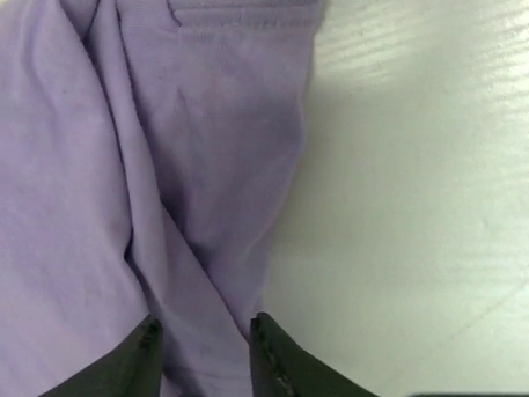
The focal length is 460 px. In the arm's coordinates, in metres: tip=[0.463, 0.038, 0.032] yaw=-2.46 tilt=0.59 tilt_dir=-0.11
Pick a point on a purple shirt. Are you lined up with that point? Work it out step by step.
Purple shirt: at (8, 203)
Where the gripper would land: (237, 282)
Offset right in the picture ≈ -0.085 m
Offset up in the picture ≈ 0.028 m
Picture right, in the arm's axes = (cos(yaw), sin(yaw)) = (cos(-2.46), sin(-2.46)) = (-0.777, -0.630)
Picture up, in the arm's axes = (-sin(yaw), cos(yaw)) = (0.630, -0.777)
Move = offset right · picture right + offset up · picture up = -0.085 · (-0.777, -0.630) + 0.028 · (0.630, -0.777) = (0.084, 0.032) m
New position = tip + move = (0.463, 0.038) + (0.084, 0.032) = (0.547, 0.070) m
Distance to move = √(0.084² + 0.032²) = 0.090 m
Lined up (within 0.02 m)? 0.090 ≥ 0.02, so no
